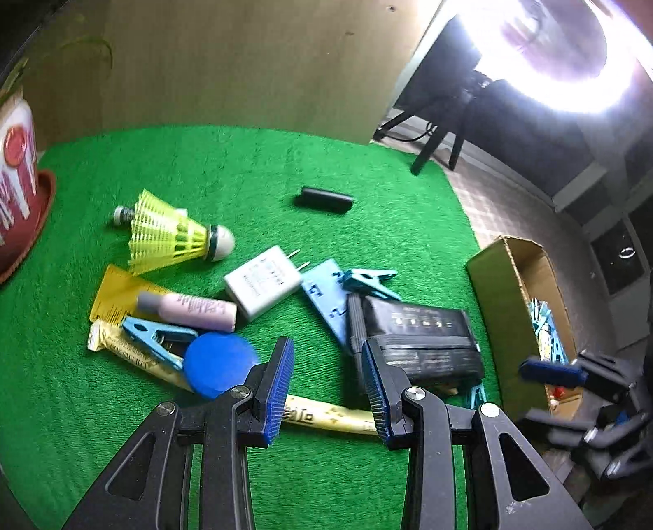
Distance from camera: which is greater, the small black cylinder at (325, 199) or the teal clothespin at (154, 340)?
The small black cylinder.
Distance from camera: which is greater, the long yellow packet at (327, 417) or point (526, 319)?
Point (526, 319).
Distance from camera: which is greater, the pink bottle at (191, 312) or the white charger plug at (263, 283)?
The white charger plug.
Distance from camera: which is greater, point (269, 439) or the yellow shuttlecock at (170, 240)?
The yellow shuttlecock at (170, 240).
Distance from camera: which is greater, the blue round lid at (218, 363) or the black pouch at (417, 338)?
The black pouch.
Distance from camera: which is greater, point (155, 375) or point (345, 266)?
Point (345, 266).
